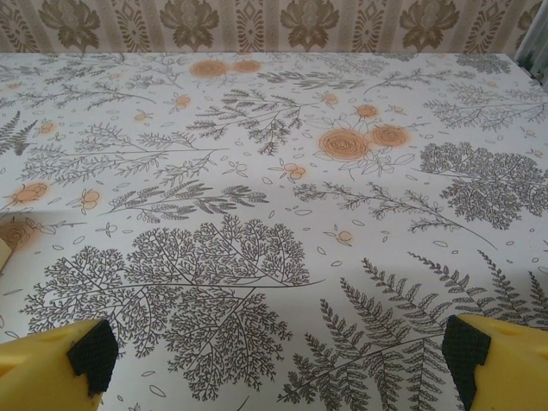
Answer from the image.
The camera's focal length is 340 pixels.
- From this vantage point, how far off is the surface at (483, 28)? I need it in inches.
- 15.8 inches, roughly.
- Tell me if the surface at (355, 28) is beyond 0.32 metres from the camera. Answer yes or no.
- Yes.
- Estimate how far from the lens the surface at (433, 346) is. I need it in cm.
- It's roughly 16.6 centimetres from the lens.
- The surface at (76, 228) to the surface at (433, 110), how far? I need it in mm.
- Somewhere around 307 millimetres.
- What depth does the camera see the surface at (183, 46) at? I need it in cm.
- That's 42.0 centimetres.
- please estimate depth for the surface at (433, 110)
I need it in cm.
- I'd say 30.8 centimetres.
